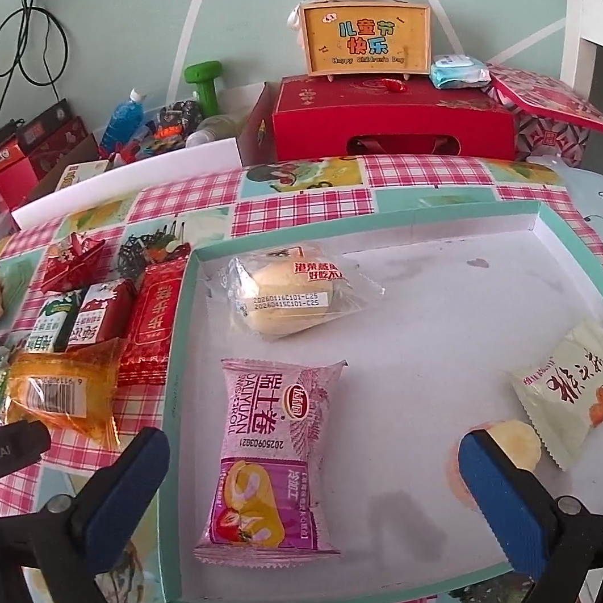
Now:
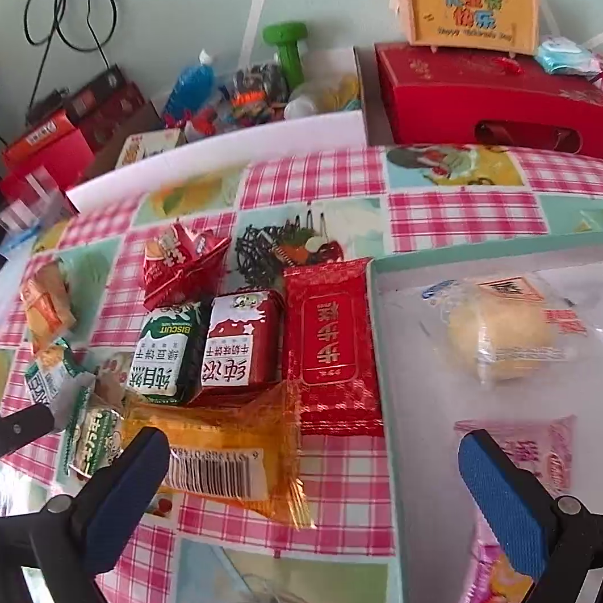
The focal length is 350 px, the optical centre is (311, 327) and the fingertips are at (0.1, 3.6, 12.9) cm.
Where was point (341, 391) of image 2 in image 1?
[157, 347]
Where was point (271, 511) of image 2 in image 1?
[93, 433]
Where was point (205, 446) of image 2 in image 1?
[50, 373]
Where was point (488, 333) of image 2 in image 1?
[253, 288]
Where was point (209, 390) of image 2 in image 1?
[71, 347]
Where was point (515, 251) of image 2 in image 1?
[327, 234]
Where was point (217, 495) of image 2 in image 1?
[54, 412]
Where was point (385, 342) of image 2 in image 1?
[184, 306]
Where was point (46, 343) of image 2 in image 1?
out of view
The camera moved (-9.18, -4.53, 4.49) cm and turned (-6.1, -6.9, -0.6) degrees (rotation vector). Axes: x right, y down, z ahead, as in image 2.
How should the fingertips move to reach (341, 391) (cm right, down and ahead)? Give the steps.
In image 1: (157, 347)
Lens distortion: too large to triangulate
Estimated depth ≈ 18.3 cm
Right of the camera = (x - centre x) · depth / focal length = (341 - 311) · 18.3 / 350 = 1.6 cm
Down from the camera = (y - centre y) · depth / focal length = (391 - 327) · 18.3 / 350 = 3.3 cm
From the fingertips = (right, down, depth) - fingertips = (1.6, 3.3, 18.3) - (0.1, 3.6, 12.9) = (1.5, -0.3, 5.4) cm
Between the fingers? no
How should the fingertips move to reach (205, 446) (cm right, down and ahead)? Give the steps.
In image 1: (50, 373)
Lens distortion: large, but it mostly cancels out here
With the camera's turn undone = (50, 373) rotated by (6.1, 6.9, 0.6) degrees = (112, 331)
Disparity in y = 331 - 446 = -115 px
Pixels from centre = 331 - 327 = 4 px
Depth = (focal length · move down - pixels from centre · move ahead) / disparity = (350 · (-4.53) - 4 · 4.49) / (-115) = (-1585.5 - 17.96) / (-115) = -1603.46 / (-115) = 13.9 cm
Right of the camera ≈ -4.6 cm
Down from the camera ≈ 5.1 cm
From the fingertips = (right, down, depth) - fingertips = (-4.6, 5.1, 13.9) - (0.1, 3.6, 12.9) = (-4.7, 1.5, 1.0) cm
Between the fingers? maybe
